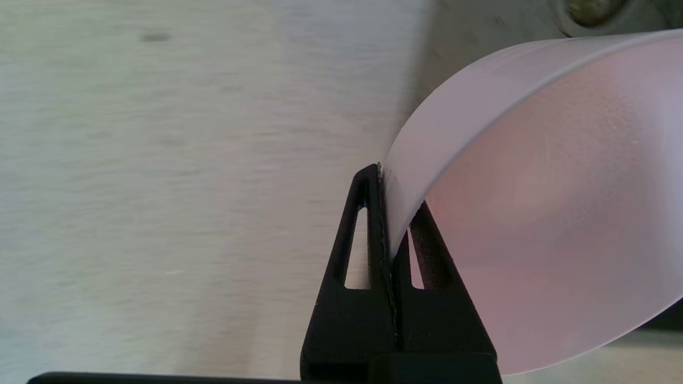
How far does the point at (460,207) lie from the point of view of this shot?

16.3 cm

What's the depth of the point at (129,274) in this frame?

20.9 cm

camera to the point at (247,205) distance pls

20.3 cm

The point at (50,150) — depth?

17.6 cm

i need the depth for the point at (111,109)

17.4 cm

